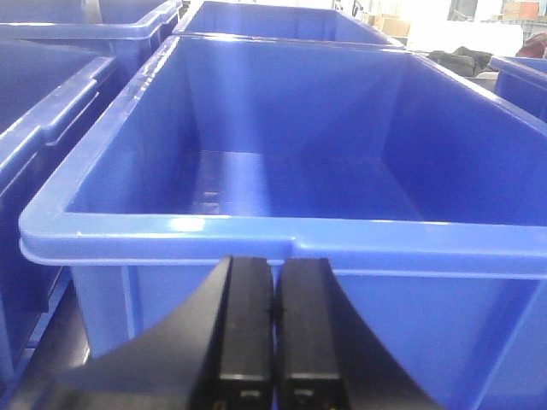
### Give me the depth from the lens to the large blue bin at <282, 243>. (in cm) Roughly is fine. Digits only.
19

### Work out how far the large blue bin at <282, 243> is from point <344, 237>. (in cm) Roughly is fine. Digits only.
3

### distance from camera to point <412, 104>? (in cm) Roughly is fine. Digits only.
58

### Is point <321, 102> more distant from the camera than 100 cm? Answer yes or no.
no

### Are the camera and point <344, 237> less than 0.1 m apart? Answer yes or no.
no

